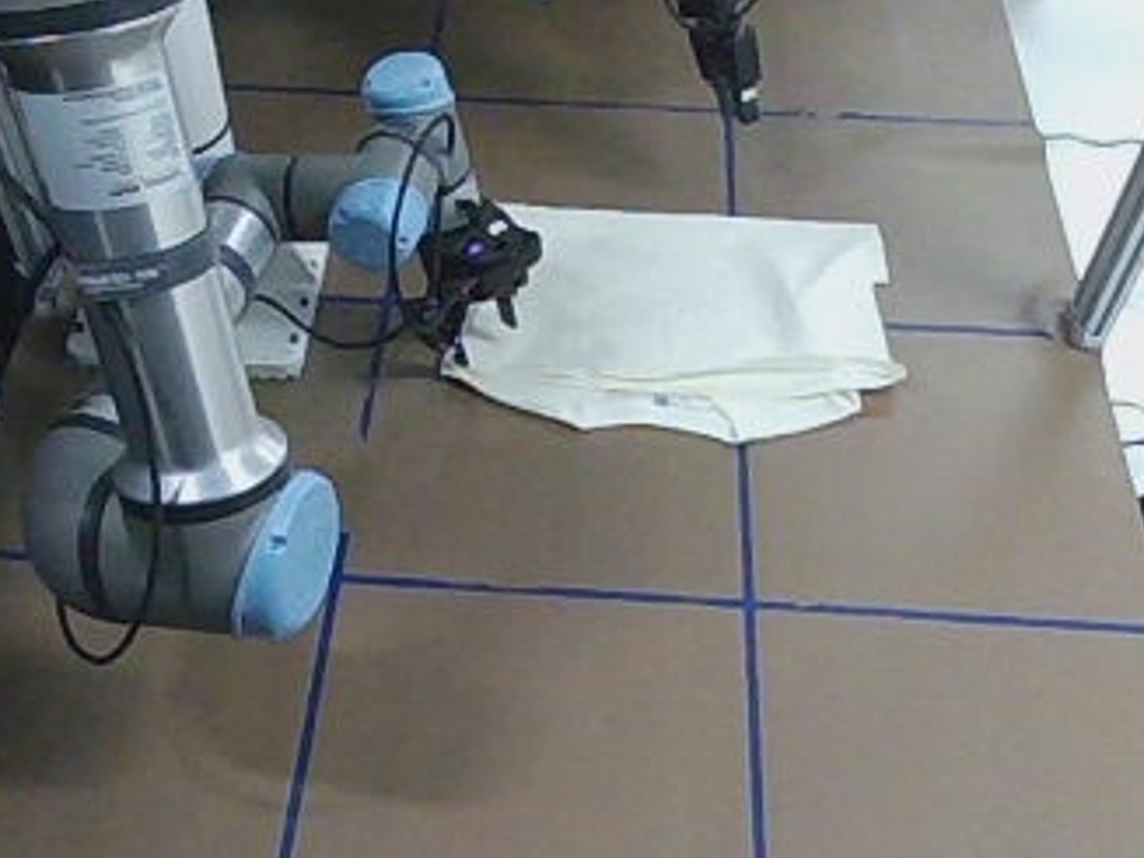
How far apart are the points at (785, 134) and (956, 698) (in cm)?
84.5
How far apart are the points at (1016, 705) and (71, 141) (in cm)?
90.5
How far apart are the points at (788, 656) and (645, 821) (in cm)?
22.2
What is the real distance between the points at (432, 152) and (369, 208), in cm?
7.2
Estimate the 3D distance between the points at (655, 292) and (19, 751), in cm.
84.1
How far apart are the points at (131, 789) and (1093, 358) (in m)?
1.104
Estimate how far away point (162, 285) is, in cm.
74.1
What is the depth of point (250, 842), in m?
1.091
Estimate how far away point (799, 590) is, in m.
1.247
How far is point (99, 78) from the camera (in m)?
0.671
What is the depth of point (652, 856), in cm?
108.4
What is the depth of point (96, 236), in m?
0.721
